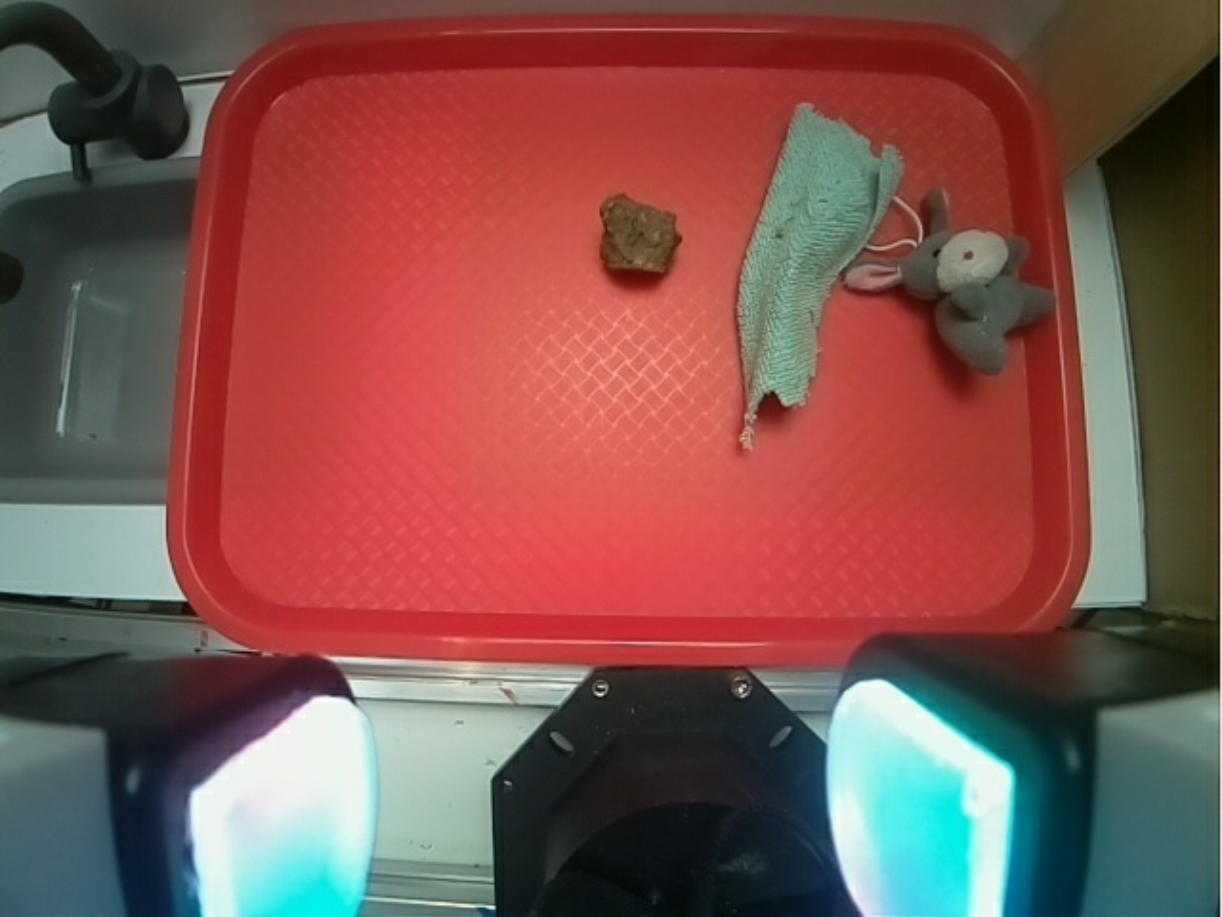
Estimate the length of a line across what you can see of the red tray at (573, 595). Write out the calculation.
True span ~ 39.7 cm
Opposite edges: (184, 341), (1075, 341)
Span in pixels = 1075 - 184 = 891 px
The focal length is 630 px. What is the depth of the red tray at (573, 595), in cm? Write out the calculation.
Distance = focal length * true span / span in pixels = 630 * 39.7 / 891 = 28.1 cm
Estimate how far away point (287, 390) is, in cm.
28.6
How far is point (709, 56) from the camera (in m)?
0.29
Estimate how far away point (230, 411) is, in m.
0.28
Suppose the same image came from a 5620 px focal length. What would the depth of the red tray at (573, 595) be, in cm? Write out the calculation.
Distance = focal length * true span / span in pixels = 5620 * 39.7 / 891 = 250.4 cm
